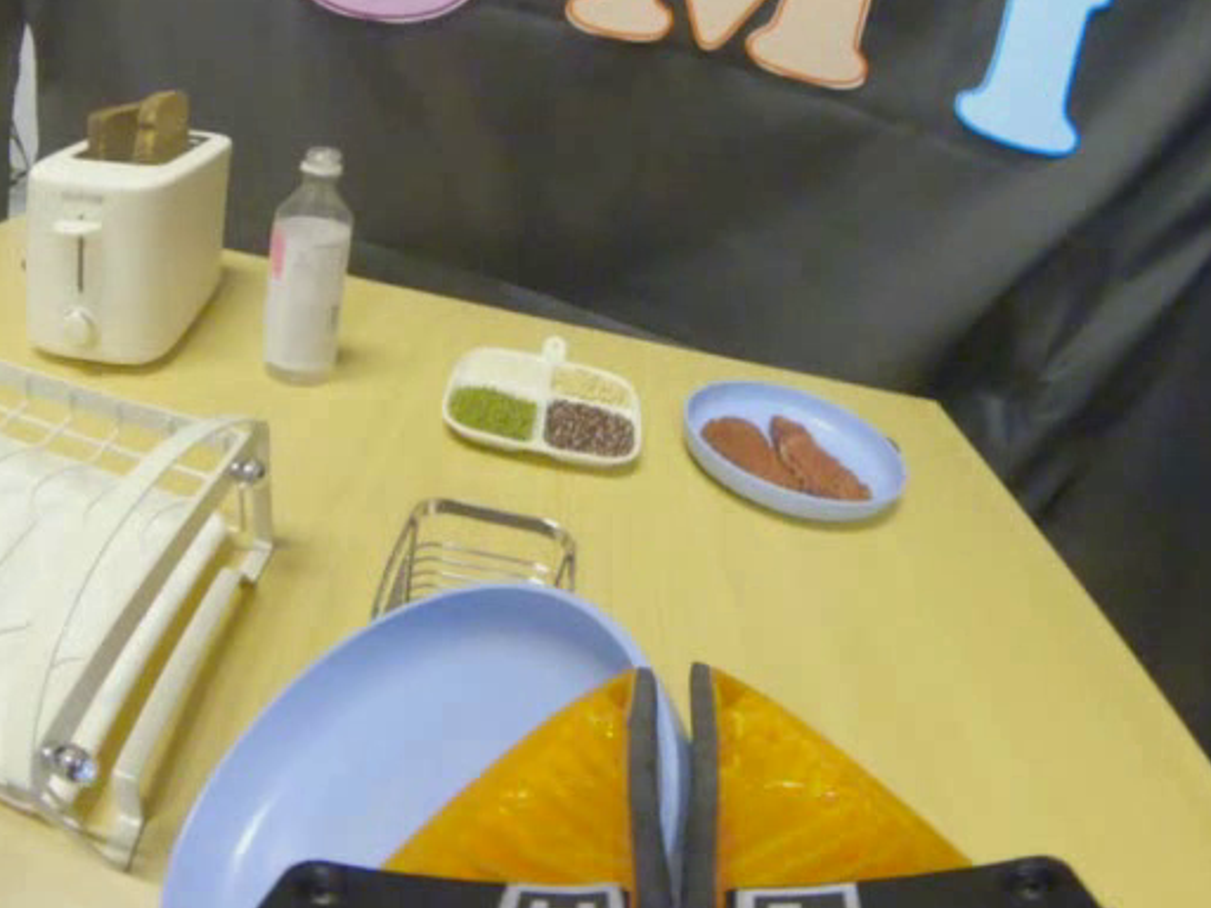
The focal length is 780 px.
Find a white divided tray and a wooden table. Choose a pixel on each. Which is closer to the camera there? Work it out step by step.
White divided tray: pixel (542, 407), depth ≈ 62.1 cm
Wooden table: pixel (954, 630), depth ≈ 49.6 cm
Compare the depths: 49.6 < 62.1
Answer: wooden table
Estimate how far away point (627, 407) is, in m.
0.66
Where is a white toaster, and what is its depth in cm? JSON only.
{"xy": [121, 244], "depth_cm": 43.9}
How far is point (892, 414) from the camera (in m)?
0.83
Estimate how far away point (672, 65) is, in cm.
79.2
